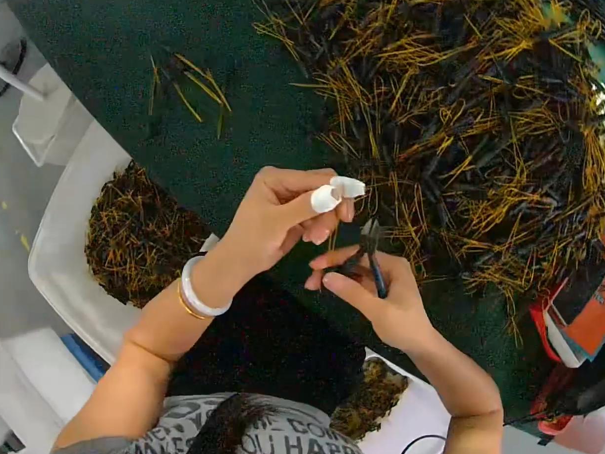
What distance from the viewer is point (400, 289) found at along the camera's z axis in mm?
261

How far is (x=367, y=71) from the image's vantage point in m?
0.352

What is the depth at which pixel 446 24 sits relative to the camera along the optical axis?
0.257 m

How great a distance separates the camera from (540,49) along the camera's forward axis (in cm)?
21.6

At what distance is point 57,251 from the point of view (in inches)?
28.81

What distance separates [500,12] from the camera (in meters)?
0.235

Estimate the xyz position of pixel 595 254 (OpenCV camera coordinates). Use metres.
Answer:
(0.511, 0.067, 0.345)

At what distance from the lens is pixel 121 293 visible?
96.7 cm

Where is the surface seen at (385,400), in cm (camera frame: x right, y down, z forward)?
(32.0, 70.7, 104.9)

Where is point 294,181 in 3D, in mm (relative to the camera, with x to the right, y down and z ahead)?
(-7, -38, 248)

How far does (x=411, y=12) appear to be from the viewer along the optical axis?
0.926ft

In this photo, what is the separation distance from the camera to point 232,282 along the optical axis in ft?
0.933
